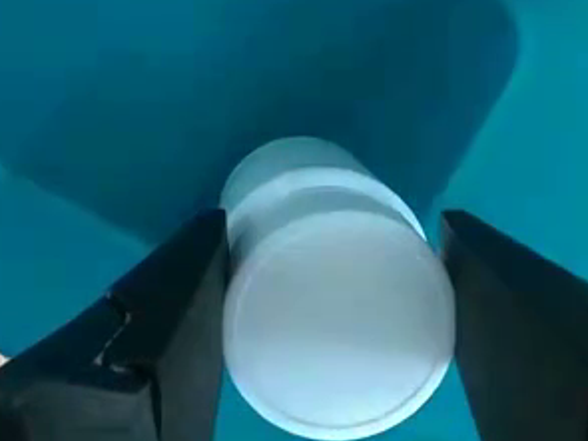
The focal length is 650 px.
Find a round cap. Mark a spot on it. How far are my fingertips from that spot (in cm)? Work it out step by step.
Where the fingertips would meet: at (348, 246), depth: about 10.9 cm
Round cap: at (339, 296), depth: about 9.5 cm
Forward = object depth - fingertip depth = 9.5 - 10.9 = -1.4 cm
Right of the fingertips: about -0.3 cm
Down from the fingertips: about 0.5 cm
Straight-line distance = sqrt(forward^2 + right^2 + down^2) = sqrt((-1.4)^2 + (-0.3)^2 + 0.5^2) = 1.5 cm
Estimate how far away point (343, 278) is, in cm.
9.5
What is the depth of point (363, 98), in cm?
17.7
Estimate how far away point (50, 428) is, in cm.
3.6
